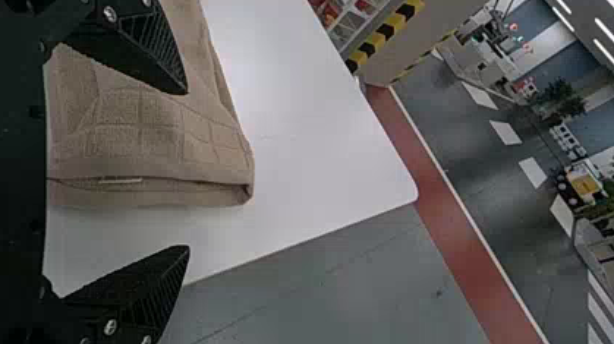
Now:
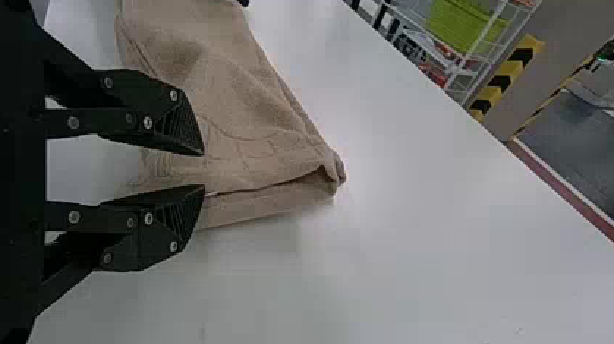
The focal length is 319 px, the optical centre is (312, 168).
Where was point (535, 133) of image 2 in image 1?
[405, 86]
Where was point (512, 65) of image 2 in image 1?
[397, 17]
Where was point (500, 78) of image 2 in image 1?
[386, 27]
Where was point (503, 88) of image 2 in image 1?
[387, 37]
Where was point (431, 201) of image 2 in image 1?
[264, 65]
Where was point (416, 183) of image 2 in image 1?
[258, 52]
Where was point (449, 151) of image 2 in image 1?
[293, 43]
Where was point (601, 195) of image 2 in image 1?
[437, 144]
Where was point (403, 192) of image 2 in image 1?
[245, 53]
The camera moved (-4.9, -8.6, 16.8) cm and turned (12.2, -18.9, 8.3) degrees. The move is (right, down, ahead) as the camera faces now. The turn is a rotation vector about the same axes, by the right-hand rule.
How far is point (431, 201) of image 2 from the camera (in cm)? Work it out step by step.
Same point in image 1: (264, 65)
Lens distortion: small
Corrected for the turn = (264, 65) rotated by (-12.2, 18.9, -8.3) degrees = (361, 137)
Parallax in x = 361 - 431 = -70 px
Pixels from centre = 361 - 312 = 49 px
Depth = (focal length × move right - pixels from centre × move ahead) / parallax = (319 × (-4.9) - 49 × 16.8) / (-70) = (-1563.1 - 823.2) / (-70) = -2386.3 / (-70) = 34.1 cm
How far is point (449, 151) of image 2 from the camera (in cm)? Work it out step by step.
Same point in image 1: (293, 43)
Lens distortion: small
Corrected for the turn = (293, 43) rotated by (-12.2, 18.9, -8.3) degrees = (386, 111)
Parallax in x = 386 - 449 = -63 px
Pixels from centre = 386 - 312 = 74 px
Depth = (focal length × move right - pixels from centre × move ahead) / parallax = (319 × (-4.9) - 74 × 16.8) / (-63) = (-1563.1 - 1243.2) / (-63) = -2806.3 / (-63) = 44.5 cm
